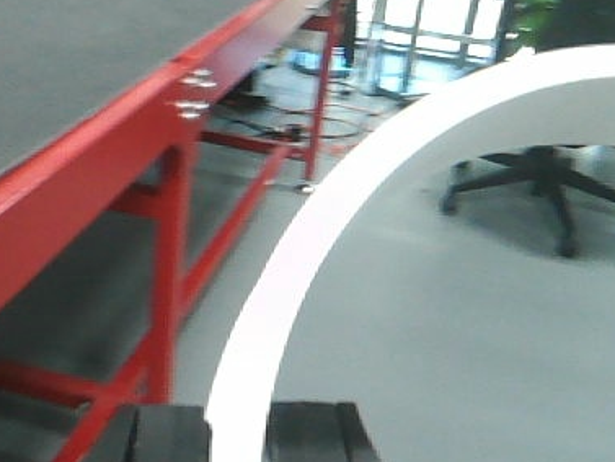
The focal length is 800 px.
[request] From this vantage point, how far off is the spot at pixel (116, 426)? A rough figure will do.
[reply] 0.1 meters
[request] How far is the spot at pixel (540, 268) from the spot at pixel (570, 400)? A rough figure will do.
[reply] 0.8 meters
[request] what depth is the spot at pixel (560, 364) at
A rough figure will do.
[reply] 2.6 meters
